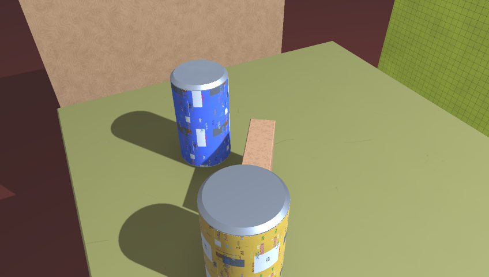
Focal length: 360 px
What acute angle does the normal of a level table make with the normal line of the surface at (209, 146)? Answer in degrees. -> 90
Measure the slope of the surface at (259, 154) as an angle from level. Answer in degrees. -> 0
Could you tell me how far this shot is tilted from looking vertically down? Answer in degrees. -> 50
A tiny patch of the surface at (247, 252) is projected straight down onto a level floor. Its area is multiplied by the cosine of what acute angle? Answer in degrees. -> 90
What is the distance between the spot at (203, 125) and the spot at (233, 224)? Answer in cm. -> 18
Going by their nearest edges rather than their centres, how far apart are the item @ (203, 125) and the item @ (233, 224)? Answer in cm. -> 11
